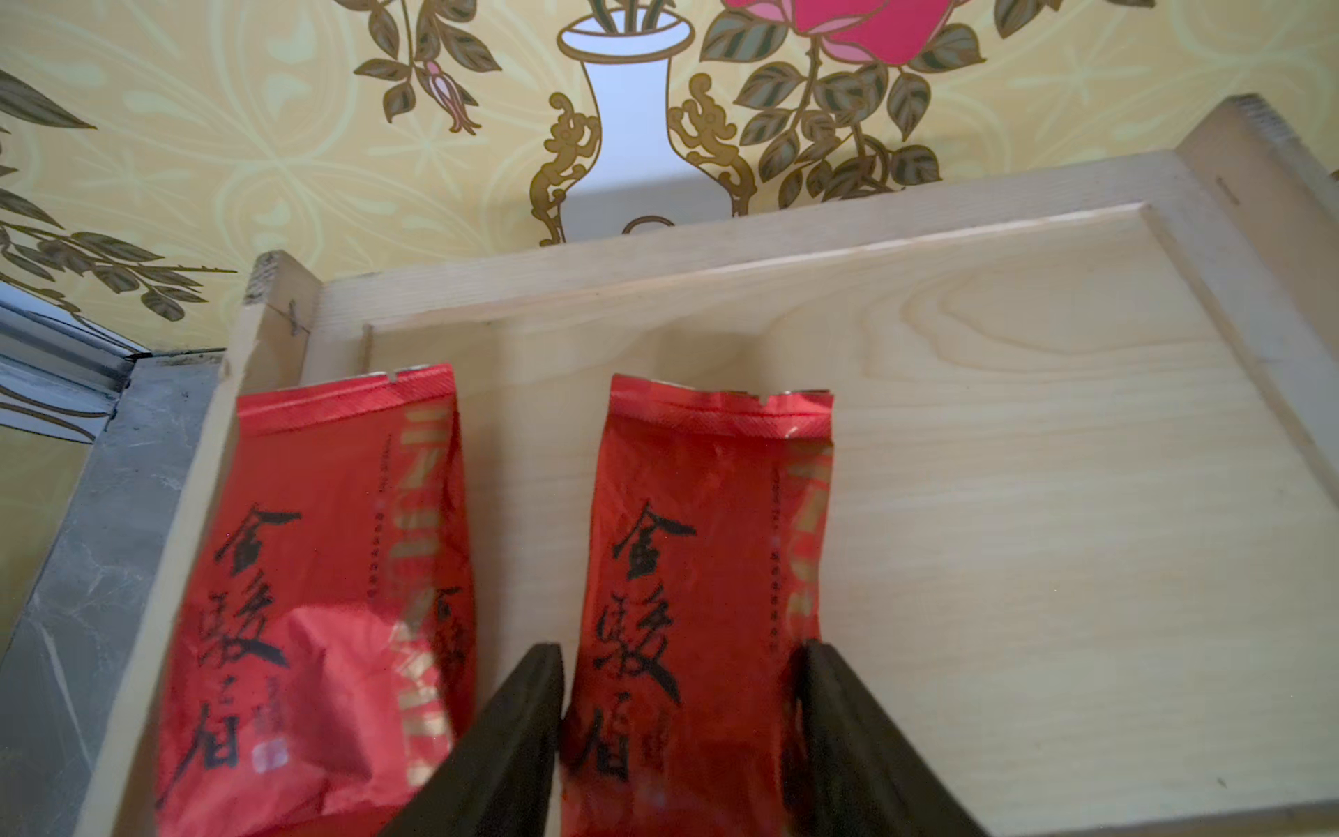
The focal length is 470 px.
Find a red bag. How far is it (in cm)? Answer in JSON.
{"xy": [681, 734], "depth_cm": 7.4}
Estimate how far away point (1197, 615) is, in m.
0.11
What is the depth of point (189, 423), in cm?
40.2
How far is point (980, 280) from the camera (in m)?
0.14
